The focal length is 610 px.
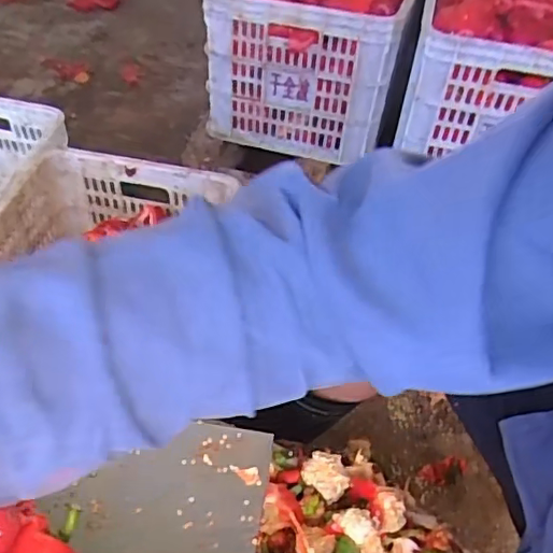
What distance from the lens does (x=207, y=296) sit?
0.248 m

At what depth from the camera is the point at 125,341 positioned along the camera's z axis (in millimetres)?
232

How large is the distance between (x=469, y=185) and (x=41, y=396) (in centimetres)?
18.0

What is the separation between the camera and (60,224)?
112.0 centimetres

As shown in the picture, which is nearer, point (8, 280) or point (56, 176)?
point (8, 280)

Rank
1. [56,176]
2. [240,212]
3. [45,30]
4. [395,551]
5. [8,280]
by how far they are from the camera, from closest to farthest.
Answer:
[8,280], [240,212], [395,551], [56,176], [45,30]

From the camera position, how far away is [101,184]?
1.056 meters

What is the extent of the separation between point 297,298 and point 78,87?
1689 mm

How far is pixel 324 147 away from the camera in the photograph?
4.144ft

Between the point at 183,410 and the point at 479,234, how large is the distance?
13.8 cm

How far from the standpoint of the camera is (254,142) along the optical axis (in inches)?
51.16

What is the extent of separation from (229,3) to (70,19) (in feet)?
3.939

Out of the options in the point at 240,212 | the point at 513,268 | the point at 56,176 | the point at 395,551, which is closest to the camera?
the point at 513,268

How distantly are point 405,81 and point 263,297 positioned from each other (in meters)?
1.018

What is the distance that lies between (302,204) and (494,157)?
0.247 ft

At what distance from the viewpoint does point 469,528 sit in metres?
0.908

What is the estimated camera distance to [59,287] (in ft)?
0.730

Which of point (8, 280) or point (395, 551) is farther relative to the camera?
point (395, 551)

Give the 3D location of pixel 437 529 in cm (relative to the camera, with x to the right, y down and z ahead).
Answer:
(16.3, 25.9, 60.7)

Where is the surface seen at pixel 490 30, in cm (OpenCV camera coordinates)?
(33.5, -38.4, 105.4)

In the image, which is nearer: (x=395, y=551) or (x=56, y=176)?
(x=395, y=551)

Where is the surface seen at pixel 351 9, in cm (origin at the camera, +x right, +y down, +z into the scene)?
(12.1, -44.3, 110.3)

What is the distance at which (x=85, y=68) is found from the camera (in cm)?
181.4
